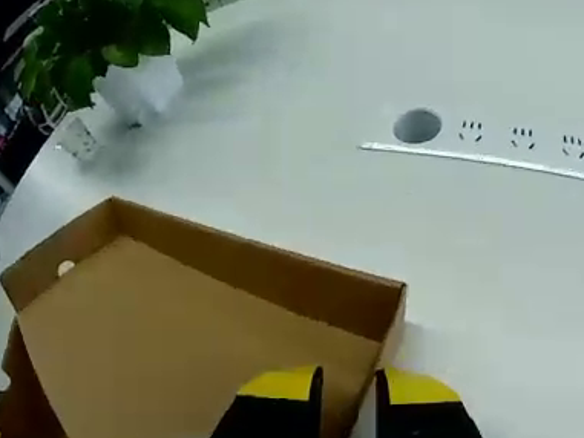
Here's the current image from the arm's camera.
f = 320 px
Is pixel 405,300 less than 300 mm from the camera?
Yes.
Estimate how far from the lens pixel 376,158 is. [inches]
9.7 in.
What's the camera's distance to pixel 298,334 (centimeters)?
17.1 cm.
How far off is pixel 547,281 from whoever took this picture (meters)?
0.140 m.
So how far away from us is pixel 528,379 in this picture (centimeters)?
12.0 cm.
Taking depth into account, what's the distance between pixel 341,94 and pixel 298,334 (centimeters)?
24.5 cm.
